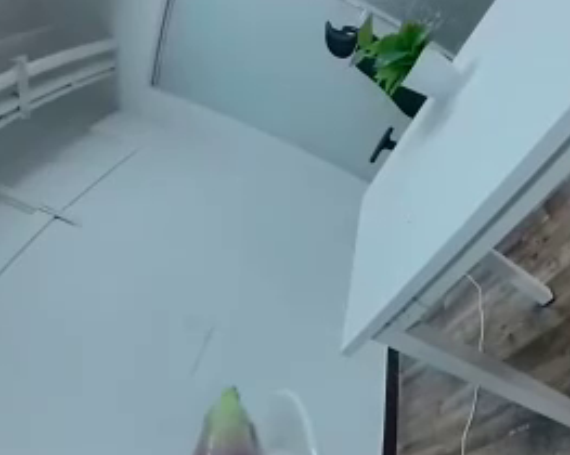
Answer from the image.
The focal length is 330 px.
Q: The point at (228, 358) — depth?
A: 1.424 m.
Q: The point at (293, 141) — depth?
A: 2.664 m.
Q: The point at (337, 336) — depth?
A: 1.714 m.
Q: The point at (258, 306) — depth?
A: 1.702 m.
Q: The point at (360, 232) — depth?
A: 0.848 m.
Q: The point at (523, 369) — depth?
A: 0.885 m.
